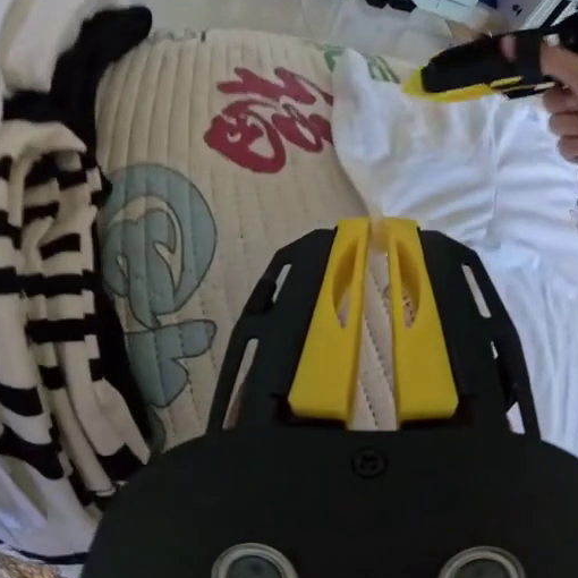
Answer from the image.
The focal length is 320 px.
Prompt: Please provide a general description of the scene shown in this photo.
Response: A black and yellow gripper is positioned over a cream quilted surface decorated with red and grey-blue designs. A white garment or cloth lies on the right, and a second black and yellow gripper is held by a hand above it. Another piece of fabric is bunched up along the left side.

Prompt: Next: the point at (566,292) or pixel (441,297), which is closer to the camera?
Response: Pixel (441,297)

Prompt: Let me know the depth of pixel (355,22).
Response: Approximately 1221 millimetres

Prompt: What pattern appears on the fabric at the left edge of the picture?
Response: The fabric has black and off-white stripes.

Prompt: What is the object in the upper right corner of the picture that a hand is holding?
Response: It is a black gripper with yellow fingers.

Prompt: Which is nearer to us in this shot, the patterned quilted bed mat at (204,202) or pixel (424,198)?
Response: The patterned quilted bed mat at (204,202)

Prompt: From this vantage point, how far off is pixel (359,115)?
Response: Approximately 259 millimetres

